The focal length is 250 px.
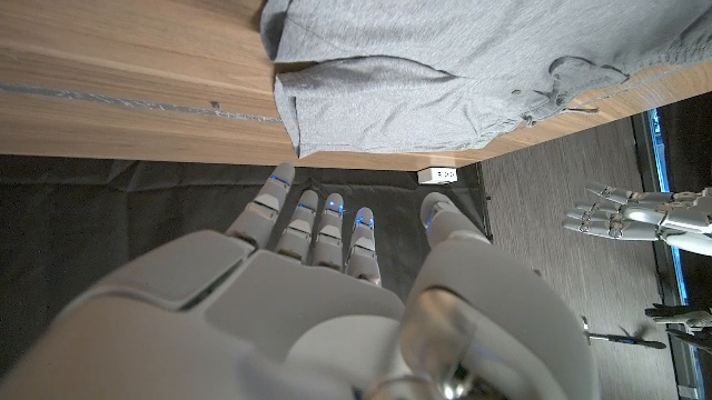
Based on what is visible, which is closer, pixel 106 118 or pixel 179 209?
pixel 106 118

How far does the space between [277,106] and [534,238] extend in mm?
1900

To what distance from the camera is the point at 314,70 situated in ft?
0.898

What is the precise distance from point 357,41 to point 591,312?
2.054 meters

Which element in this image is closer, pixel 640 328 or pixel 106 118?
pixel 106 118

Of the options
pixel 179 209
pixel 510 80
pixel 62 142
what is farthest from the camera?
pixel 179 209

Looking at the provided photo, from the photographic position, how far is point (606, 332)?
145.4cm

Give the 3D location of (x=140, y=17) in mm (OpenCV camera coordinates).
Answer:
(-175, -145, 205)

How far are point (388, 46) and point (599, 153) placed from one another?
75.01 inches

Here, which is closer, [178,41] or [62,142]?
[178,41]

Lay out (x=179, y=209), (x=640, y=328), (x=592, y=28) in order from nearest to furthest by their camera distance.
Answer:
(x=592, y=28) → (x=179, y=209) → (x=640, y=328)

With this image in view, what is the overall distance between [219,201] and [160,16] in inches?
16.89

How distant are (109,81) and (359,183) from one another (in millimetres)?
599

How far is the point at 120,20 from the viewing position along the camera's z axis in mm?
206

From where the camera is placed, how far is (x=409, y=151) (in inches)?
24.15

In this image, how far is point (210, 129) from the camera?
41.6cm

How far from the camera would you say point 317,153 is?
59.6 centimetres

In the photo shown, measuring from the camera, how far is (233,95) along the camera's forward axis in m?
0.323

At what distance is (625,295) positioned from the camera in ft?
4.641

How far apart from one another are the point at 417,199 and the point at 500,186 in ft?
3.959

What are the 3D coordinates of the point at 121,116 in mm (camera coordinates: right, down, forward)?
(-323, -117, 347)

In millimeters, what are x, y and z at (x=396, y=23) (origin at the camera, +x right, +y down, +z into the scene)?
(43, -160, 233)

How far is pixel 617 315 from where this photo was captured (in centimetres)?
143.2
